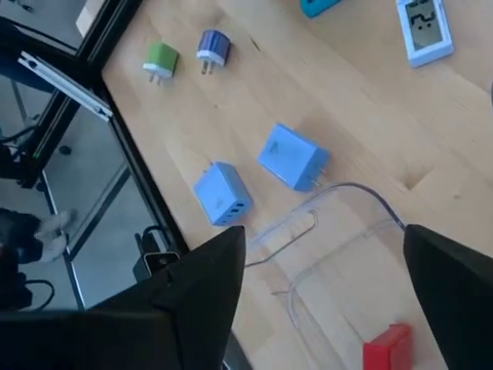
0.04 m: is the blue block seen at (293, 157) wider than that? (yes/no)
yes

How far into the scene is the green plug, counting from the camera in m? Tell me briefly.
Roughly 0.459 m from the viewpoint.

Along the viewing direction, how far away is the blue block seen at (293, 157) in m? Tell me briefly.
Approximately 0.311 m.

